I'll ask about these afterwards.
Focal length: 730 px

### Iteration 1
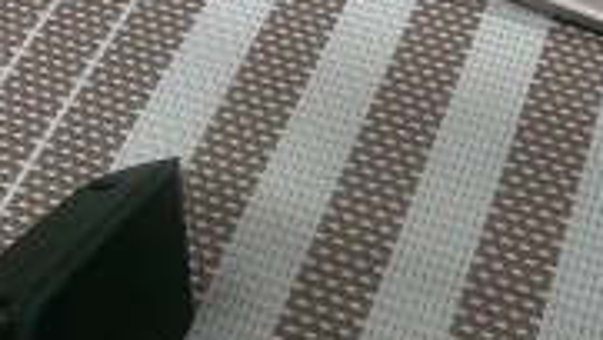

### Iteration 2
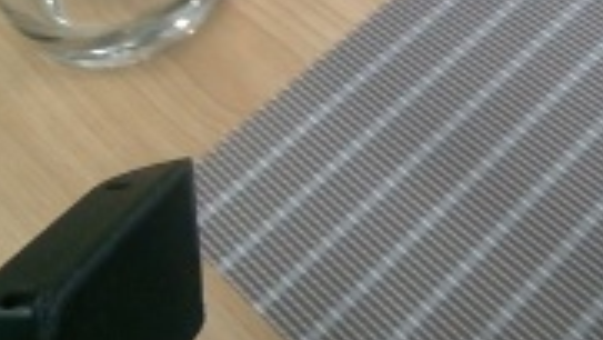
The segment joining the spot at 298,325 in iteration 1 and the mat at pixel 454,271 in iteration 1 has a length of 0.023 m.
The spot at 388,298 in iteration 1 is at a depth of 0.100 m.
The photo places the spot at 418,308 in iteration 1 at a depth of 0.099 m.
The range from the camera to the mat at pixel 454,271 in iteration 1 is 0.100 m.
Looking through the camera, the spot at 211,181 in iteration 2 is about 0.171 m away.
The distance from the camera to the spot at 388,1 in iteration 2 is 0.187 m.
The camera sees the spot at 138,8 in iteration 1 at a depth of 0.129 m.
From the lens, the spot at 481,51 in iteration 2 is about 0.174 m away.
